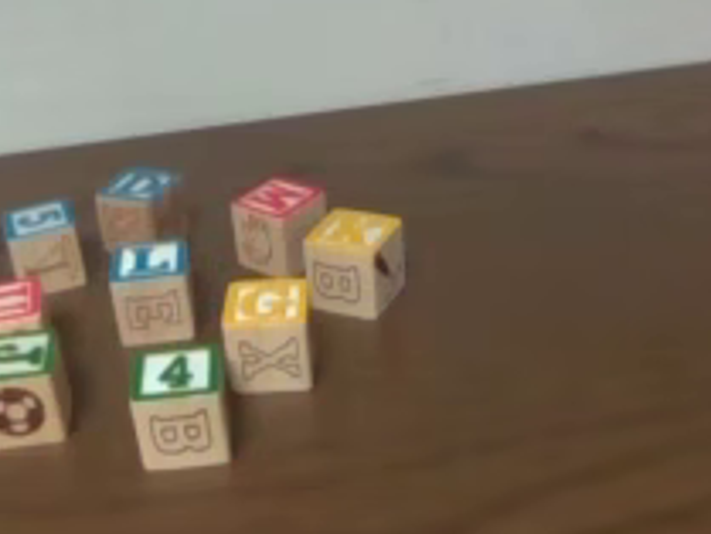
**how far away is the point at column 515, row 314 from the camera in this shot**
Around 0.441 metres.

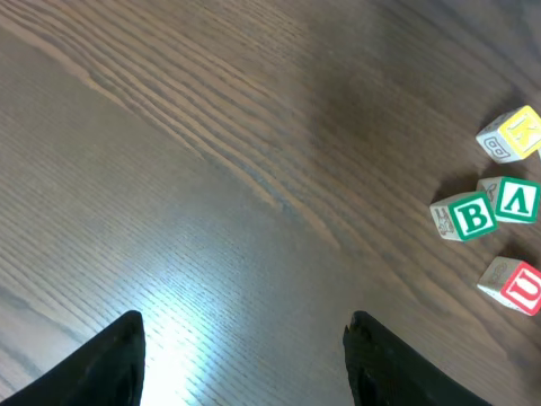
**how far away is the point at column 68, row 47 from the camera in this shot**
Around 0.310 metres.

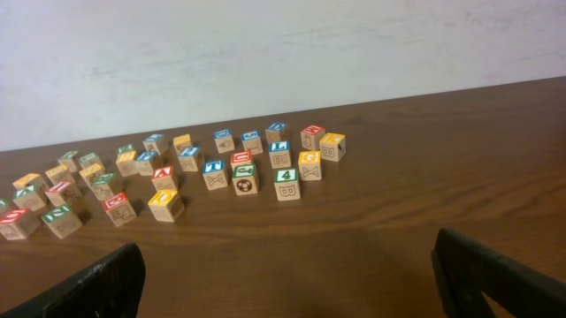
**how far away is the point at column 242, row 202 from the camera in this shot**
Around 0.388 metres.

